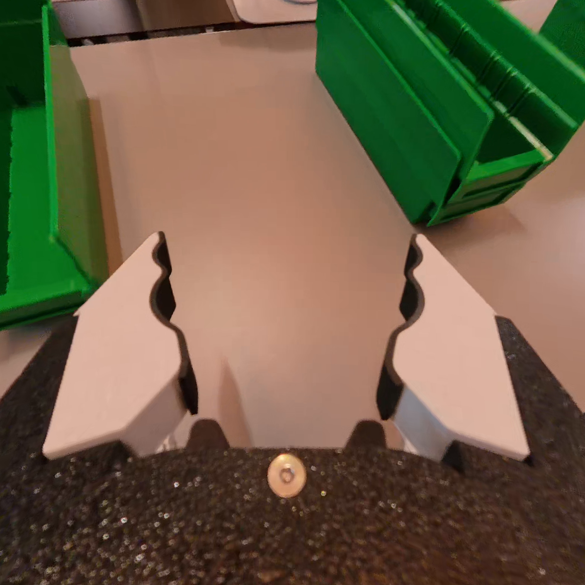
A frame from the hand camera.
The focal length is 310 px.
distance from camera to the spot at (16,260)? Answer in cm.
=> 27.1
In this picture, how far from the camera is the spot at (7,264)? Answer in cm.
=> 26.7
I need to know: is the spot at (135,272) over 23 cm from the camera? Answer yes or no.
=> no
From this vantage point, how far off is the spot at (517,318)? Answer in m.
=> 0.294
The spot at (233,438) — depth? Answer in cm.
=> 24.2
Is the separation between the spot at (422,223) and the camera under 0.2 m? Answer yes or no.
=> no
